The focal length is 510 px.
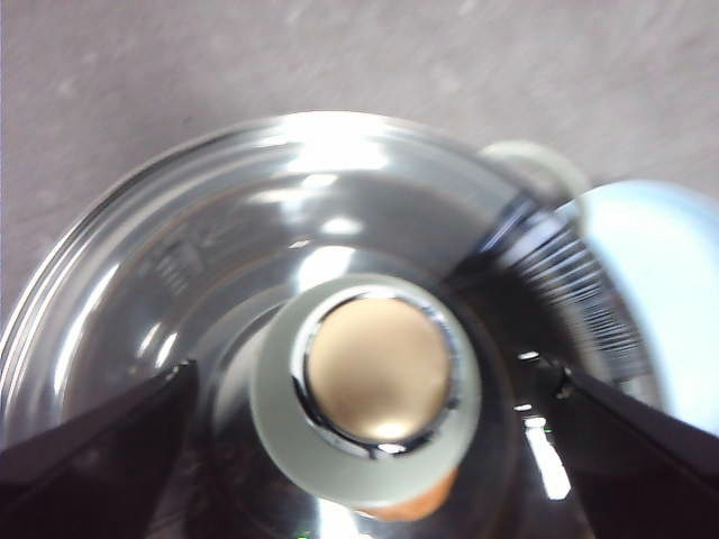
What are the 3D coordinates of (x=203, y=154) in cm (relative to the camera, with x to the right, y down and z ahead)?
(-6.9, -4.9, 21.5)

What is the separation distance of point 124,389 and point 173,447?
0.343ft

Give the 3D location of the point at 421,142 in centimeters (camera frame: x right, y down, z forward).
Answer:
(2.5, -5.8, 23.3)

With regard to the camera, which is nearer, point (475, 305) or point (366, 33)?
point (475, 305)

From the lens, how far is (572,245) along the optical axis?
22.4cm

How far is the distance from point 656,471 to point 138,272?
7.23 inches

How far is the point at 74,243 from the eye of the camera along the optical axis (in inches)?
7.62

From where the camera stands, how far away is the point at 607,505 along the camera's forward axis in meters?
0.103

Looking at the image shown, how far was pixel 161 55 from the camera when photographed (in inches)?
15.46

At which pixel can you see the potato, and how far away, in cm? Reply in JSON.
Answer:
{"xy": [417, 511], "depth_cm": 15.5}

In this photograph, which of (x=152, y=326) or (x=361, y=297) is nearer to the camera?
(x=361, y=297)

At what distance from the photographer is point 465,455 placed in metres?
0.240

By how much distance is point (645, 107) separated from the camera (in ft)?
1.428

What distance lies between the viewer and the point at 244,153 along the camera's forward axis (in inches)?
8.61

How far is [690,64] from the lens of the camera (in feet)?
1.508

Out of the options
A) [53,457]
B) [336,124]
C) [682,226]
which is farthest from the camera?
[682,226]

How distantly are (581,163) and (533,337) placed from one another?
0.227 metres

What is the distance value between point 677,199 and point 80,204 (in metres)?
0.430
